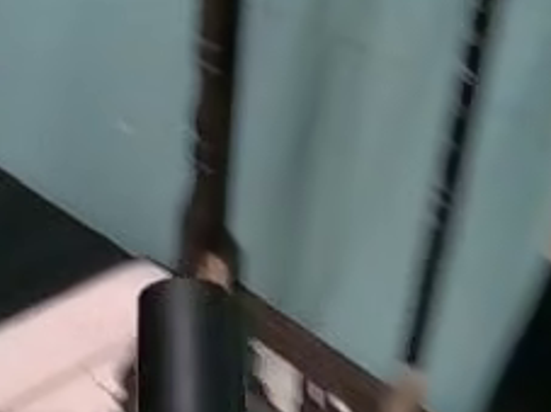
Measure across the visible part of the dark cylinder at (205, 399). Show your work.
Real span ~ 1.8 cm
Opposite edges: (139, 399), (243, 399)
Apparent span = 243 - 139 = 104 px
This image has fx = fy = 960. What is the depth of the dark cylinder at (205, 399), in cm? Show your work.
Depth = focal length * real span / apparent span = 960 * 1.8 / 104 = 16.6 cm
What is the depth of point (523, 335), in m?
0.246
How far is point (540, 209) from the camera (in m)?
0.378
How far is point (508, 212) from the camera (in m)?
0.391
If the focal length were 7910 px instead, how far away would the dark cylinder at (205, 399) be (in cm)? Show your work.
Depth = focal length * real span / apparent span = 7910 * 1.8 / 104 = 136.9 cm
